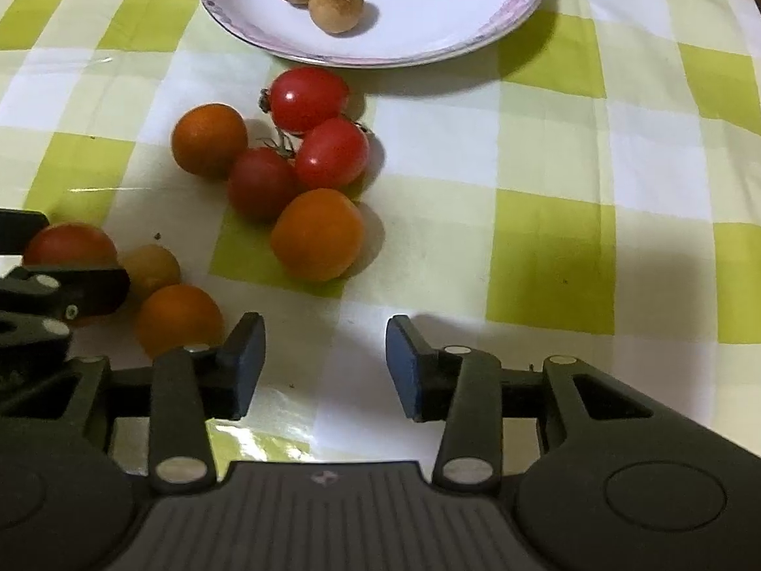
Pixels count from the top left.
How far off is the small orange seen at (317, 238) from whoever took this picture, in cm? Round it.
Approx. 17 centimetres.

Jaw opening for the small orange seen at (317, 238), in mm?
Approx. 34 millimetres.

